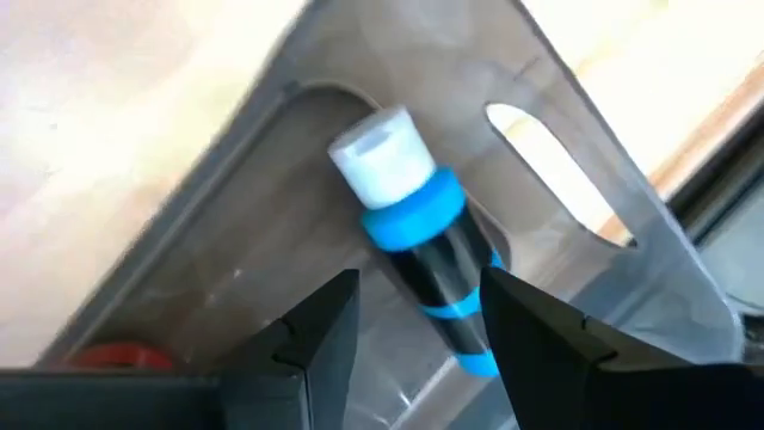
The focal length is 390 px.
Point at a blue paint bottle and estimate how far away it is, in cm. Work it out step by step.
Pixel: (412, 221)
Opposite edges: (393, 267), (475, 223)
Apparent size = sqrt((475 - 393)**2 + (267 - 223)**2) = 93 px
Actual size ~ 3.0 cm
Distance from the camera = focal length * actual size / apparent size = 390 * 3.0 / 93 = 12.6 cm
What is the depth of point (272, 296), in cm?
14.2
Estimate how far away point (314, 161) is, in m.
0.135
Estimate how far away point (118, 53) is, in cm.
10.9
